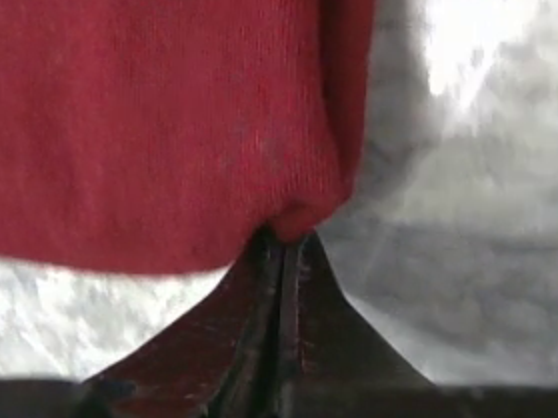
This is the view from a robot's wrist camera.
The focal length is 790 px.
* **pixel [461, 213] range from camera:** 0.132 metres
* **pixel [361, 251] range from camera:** 0.146 metres
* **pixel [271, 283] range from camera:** 0.114 metres
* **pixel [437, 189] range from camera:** 0.133 metres
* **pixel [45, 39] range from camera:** 0.151 metres
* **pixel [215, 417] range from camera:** 0.067 metres
